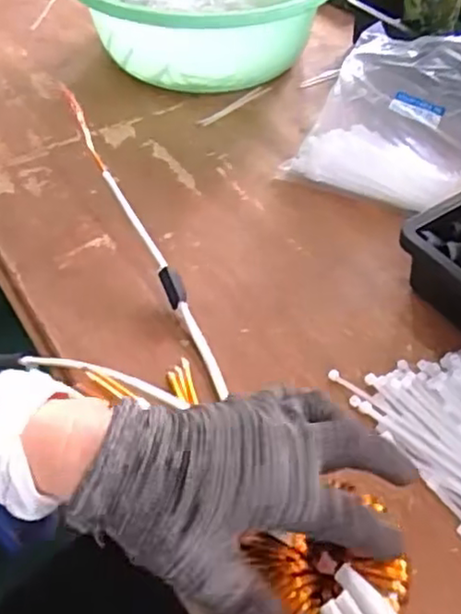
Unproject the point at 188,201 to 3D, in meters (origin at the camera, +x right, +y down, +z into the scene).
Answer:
(-0.040, -0.100, 0.611)

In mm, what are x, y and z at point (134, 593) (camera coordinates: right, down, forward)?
(-72, 217, 544)

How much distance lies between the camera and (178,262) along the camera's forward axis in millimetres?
562

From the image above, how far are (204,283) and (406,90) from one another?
11.91 inches

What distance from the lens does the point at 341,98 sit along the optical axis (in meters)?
0.630

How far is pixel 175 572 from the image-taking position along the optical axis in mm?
302

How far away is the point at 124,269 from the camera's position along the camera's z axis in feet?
1.801

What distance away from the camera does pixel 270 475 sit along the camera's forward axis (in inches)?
12.08

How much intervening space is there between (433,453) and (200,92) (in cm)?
47.4

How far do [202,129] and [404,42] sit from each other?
0.248 meters

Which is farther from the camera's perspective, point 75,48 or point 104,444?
point 75,48

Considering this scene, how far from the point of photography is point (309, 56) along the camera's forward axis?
2.598 feet

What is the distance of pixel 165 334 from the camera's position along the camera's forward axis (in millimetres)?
510

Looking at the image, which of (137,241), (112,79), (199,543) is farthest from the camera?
(112,79)

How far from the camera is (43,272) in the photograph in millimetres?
552

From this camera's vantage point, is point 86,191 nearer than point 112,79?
Yes

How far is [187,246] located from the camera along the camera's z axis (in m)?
0.568

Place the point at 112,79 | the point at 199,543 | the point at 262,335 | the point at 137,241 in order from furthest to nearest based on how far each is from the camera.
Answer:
the point at 112,79
the point at 137,241
the point at 262,335
the point at 199,543

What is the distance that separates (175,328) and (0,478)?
0.709 ft

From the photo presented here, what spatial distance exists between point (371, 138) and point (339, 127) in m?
0.035

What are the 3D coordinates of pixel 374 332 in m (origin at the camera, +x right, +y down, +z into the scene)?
(0.112, 0.020, 0.506)

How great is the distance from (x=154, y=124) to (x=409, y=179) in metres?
0.275

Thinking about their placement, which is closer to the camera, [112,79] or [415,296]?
[415,296]
